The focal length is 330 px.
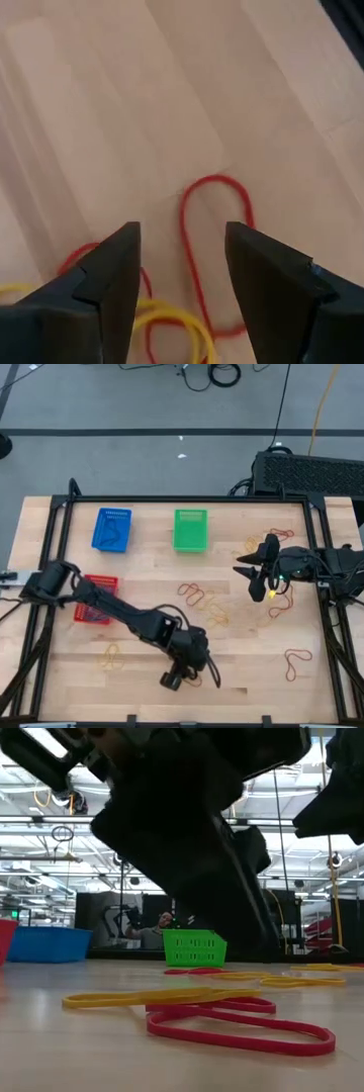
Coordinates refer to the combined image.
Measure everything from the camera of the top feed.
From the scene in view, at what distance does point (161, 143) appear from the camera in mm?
140

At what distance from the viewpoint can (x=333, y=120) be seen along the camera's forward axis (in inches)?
6.42

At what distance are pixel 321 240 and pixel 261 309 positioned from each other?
77 millimetres

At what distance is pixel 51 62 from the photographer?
5.40 inches

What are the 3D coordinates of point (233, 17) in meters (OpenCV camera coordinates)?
(0.025, -0.081, 0.164)

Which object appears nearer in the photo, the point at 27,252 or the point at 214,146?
the point at 27,252

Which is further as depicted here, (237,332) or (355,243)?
(355,243)

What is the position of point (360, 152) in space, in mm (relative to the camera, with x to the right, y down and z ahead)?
(84, -14, 162)

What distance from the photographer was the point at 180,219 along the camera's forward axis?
134mm

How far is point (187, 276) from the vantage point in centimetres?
13.0

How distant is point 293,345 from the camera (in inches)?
2.68

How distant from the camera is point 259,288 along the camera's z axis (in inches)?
3.27

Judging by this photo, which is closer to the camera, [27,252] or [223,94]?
[27,252]

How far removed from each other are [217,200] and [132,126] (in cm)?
4.8

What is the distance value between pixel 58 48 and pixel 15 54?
0.018m

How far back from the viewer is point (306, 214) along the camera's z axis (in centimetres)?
14.8

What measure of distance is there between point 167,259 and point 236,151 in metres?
0.056
